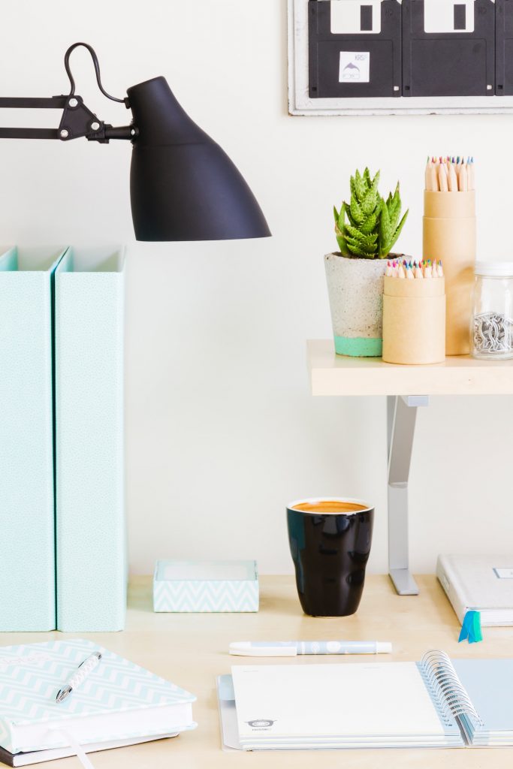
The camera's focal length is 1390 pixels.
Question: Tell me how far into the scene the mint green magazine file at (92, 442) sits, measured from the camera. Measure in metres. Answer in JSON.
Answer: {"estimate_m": 1.21}

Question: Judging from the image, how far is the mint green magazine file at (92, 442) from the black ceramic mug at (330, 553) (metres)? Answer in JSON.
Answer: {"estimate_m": 0.24}

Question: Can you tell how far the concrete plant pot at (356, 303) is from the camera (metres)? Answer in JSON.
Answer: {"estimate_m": 1.20}

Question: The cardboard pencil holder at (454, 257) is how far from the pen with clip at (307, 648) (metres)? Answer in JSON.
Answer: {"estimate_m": 0.36}

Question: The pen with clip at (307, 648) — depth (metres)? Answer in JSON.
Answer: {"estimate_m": 1.18}

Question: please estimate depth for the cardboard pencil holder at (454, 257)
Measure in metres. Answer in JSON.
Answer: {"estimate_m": 1.21}

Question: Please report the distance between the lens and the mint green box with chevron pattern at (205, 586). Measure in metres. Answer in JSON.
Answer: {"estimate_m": 1.28}

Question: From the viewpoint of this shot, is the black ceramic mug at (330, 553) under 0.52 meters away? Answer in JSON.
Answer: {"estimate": false}

